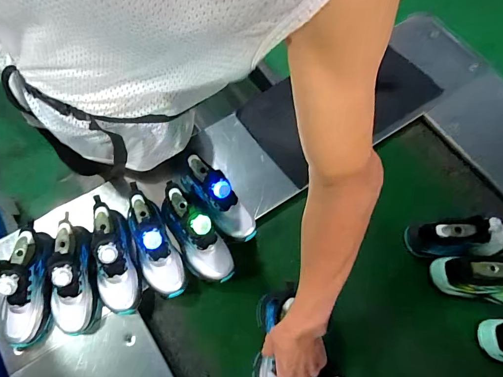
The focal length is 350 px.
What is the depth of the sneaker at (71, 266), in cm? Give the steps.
Edge pixels: (65, 212), (82, 334)
Real span across the line of sight ≈ 21.2 cm
Span in the image = sqrt((82 - 65)^2 + (334 - 212)^2) = 123 px
Depth = focal length * real span / span in the image = 350 * 21.2 / 123 = 60.3 cm
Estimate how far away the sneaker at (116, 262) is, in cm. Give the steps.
Edge pixels: (98, 195), (122, 314)
Real span across the line of sight ≈ 21.8 cm
Span in the image = sqrt((122 - 98)^2 + (314 - 195)^2) = 121 px
Depth = focal length * real span / span in the image = 350 * 21.8 / 121 = 63.1 cm
